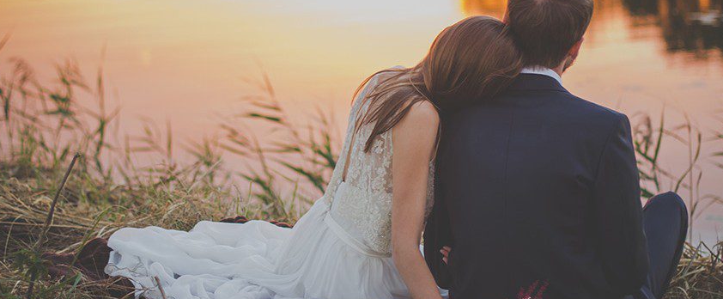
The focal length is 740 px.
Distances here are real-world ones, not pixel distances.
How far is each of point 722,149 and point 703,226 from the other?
3.94 ft

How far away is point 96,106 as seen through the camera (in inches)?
188

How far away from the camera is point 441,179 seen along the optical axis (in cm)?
205

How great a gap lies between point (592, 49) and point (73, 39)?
5358 mm

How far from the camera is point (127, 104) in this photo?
238 inches

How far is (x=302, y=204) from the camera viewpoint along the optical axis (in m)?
4.17

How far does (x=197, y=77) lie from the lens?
6.73m

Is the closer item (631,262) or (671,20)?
(631,262)

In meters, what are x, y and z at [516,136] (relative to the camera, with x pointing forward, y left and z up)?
(1.86, -0.38, 0.03)

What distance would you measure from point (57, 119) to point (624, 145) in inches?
156

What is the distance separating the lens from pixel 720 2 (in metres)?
9.11

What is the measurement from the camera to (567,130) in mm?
1795

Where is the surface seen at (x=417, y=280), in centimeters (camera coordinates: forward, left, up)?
(201, -15, -35)

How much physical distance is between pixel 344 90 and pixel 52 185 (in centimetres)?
283

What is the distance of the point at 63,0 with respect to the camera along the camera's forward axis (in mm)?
9104

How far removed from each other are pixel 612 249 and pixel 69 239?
2.25 metres

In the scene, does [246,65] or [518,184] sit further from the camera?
[246,65]

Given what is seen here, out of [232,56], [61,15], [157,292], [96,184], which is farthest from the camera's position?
[61,15]

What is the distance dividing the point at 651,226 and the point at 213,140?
126 inches

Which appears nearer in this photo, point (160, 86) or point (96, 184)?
point (96, 184)

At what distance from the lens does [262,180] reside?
4.18 m

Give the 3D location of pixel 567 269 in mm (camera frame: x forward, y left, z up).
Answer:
(1903, -523, -305)

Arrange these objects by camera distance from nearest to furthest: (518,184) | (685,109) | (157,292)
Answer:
(518,184)
(157,292)
(685,109)
